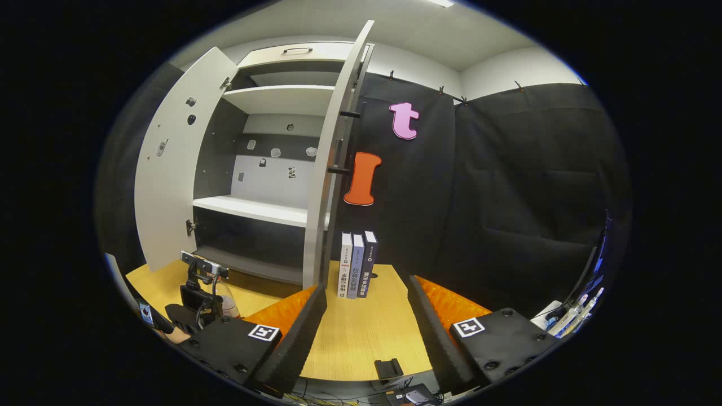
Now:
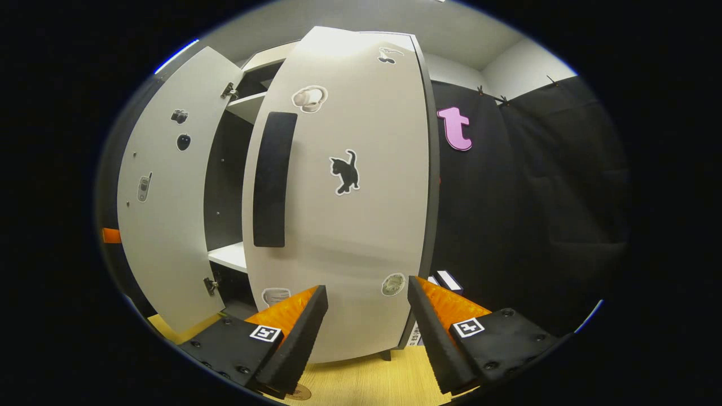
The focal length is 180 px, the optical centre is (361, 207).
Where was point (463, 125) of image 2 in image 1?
[412, 118]
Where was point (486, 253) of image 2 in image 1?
[419, 228]
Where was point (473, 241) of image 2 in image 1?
[406, 215]
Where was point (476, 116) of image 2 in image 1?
[427, 112]
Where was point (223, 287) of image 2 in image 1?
[198, 231]
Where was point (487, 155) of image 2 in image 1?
[428, 145]
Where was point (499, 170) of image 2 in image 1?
[439, 159]
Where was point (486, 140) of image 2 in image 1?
[431, 132]
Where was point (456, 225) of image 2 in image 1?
[390, 200]
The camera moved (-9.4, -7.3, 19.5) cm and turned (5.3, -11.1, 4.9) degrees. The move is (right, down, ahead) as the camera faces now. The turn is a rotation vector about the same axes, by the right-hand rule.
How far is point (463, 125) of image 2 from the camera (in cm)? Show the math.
In image 1: (412, 118)
Lens distortion: too large to triangulate
Depth by eye ≈ 75.9 cm
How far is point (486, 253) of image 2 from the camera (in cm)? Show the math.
In image 1: (419, 228)
Lens distortion: too large to triangulate
Depth by eye ≈ 75.5 cm
